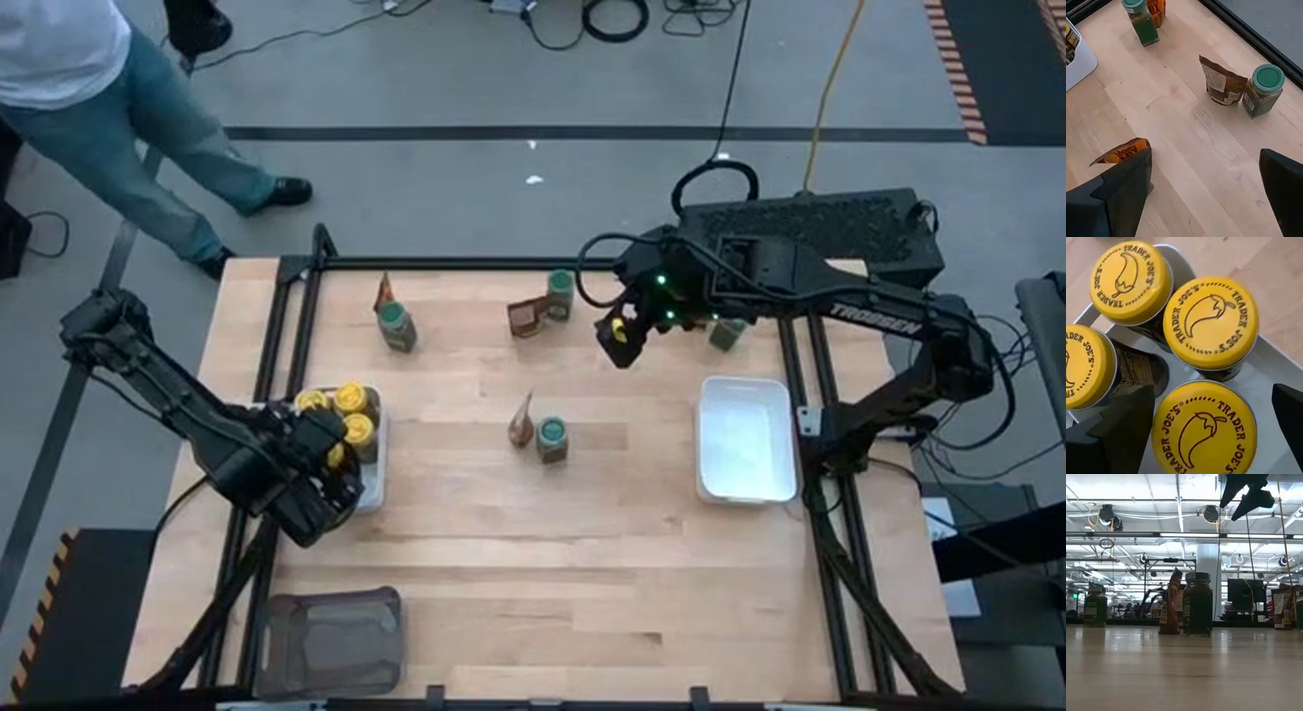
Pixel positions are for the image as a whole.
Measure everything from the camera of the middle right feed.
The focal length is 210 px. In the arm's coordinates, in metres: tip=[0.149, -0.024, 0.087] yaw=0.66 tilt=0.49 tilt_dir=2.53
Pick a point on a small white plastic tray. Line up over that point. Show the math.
Small white plastic tray: at (1175, 256)
Where the gripper would land: (1210, 395)
Offset right in the picture ≈ -0.026 m
Offset up in the picture ≈ 0.095 m
Picture right, in the arm's axes = (cos(yaw), sin(yaw)) = (cos(0.66), sin(0.66)) = (0.790, 0.613)
Picture up, in the arm's axes = (-sin(yaw), cos(yaw)) = (-0.613, 0.790)
Move = offset right × picture right + offset up × picture up = -0.026 × (0.790, 0.613) + 0.095 × (-0.613, 0.790) = (-0.079, 0.059) m
Goal = tip + move = (0.149, -0.024) + (-0.079, 0.059) = (0.070, 0.035) m
Distance to move = √((-0.079)² + 0.059²) = 0.099 m
Lined up before the move (within 0.02 m)? 0.099 ≥ 0.02, so no
